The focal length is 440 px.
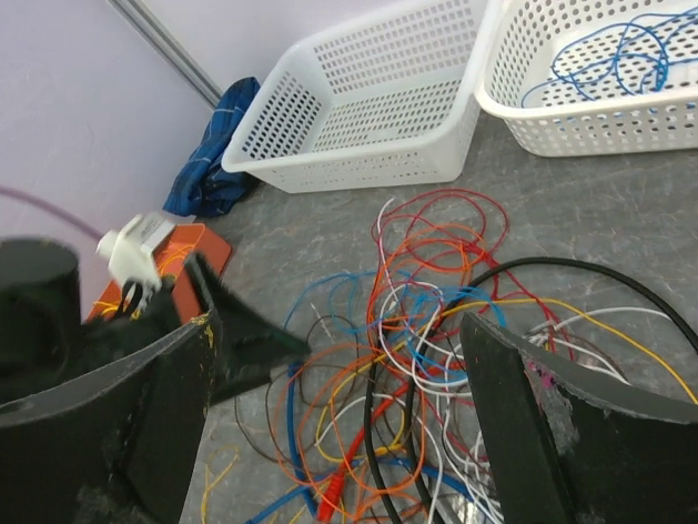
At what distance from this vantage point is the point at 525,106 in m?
0.488

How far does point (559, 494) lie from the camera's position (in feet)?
0.272

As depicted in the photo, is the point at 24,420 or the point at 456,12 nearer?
the point at 24,420

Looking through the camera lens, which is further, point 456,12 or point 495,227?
point 456,12

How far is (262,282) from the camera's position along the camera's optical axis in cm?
58.4

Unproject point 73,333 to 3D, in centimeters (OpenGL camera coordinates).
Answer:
(-16.7, -4.3, -25.9)

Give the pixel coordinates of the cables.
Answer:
[437,319]

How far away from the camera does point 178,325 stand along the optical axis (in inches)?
12.22

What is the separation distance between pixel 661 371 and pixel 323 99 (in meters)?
0.597

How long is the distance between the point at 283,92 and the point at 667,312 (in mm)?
569

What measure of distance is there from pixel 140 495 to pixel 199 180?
2.115 ft

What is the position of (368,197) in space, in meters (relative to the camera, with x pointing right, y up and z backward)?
(0.026, 0.084, -0.561)

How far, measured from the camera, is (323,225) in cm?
57.8

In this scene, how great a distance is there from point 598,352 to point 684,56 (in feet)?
1.038

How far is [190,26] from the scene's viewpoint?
74.1 centimetres

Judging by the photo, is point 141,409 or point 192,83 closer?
point 141,409

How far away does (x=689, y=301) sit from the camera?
12.48 inches

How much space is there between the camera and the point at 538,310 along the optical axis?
0.370 m
